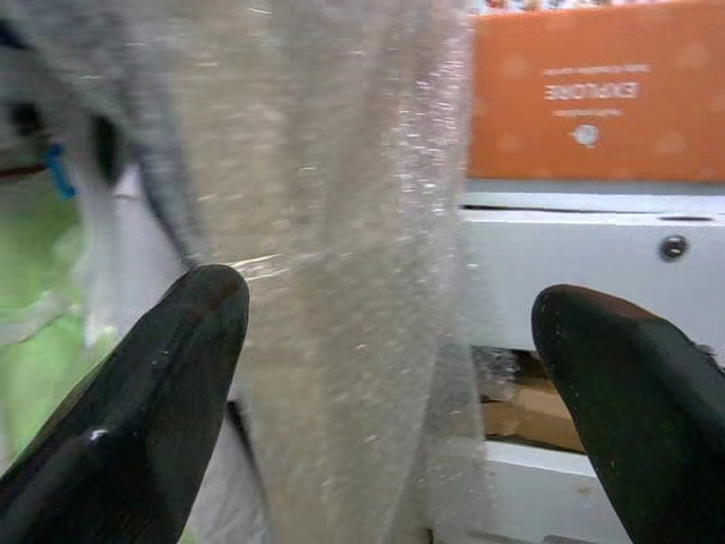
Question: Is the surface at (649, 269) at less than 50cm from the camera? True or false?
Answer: True

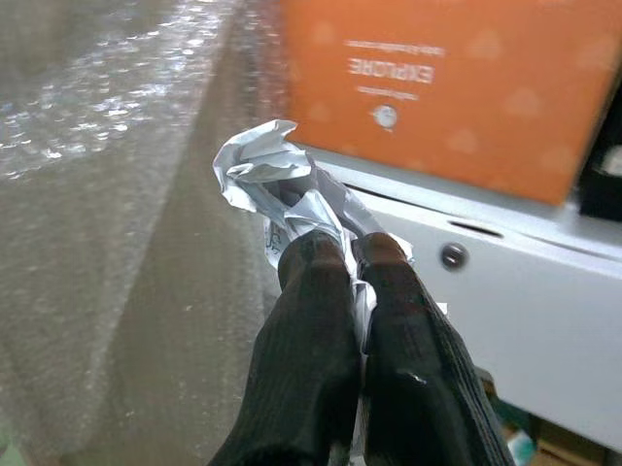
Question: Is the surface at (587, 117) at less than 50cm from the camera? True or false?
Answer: True

